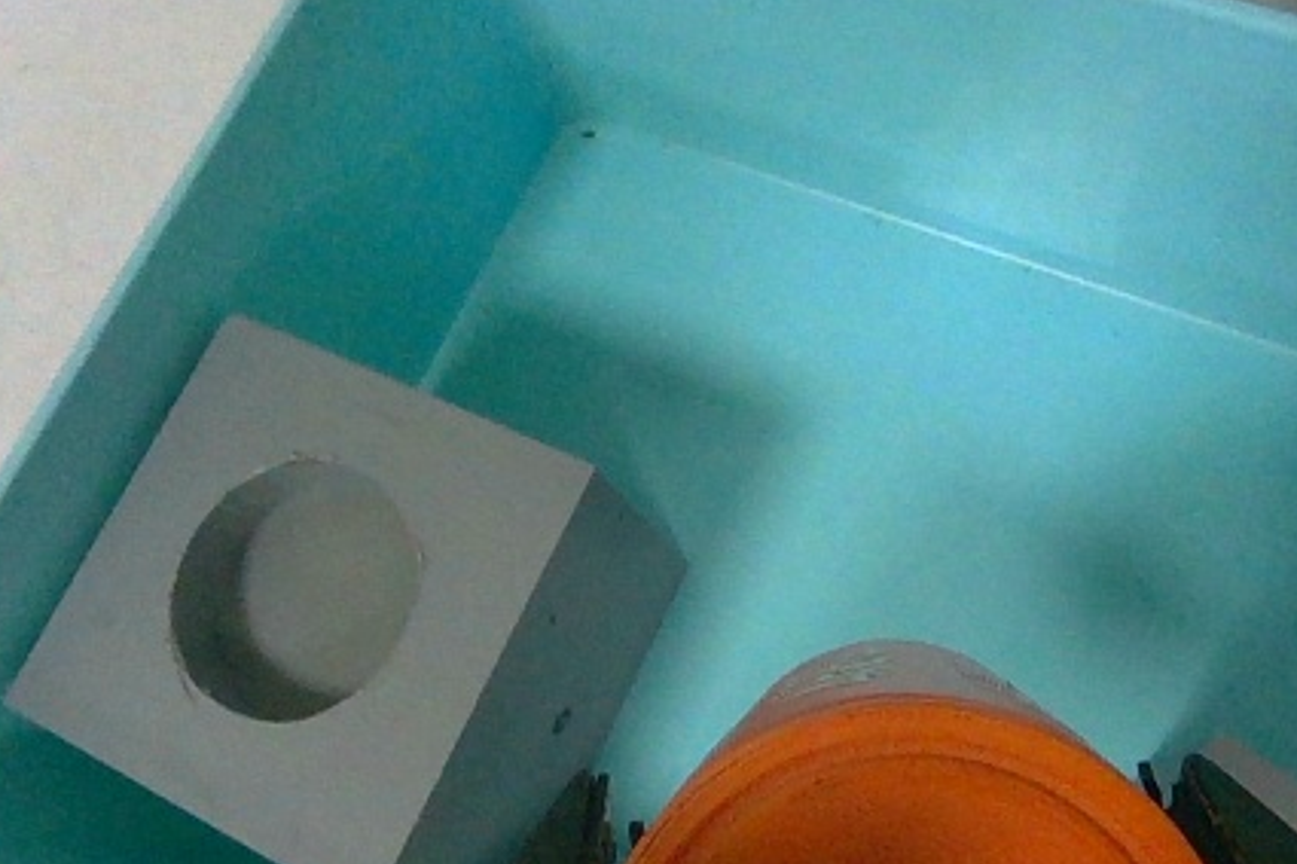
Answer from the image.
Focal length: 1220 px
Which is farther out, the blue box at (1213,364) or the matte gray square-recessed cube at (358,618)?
the blue box
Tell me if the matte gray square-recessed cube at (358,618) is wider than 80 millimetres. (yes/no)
yes
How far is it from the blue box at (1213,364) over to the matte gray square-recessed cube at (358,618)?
21.0 centimetres
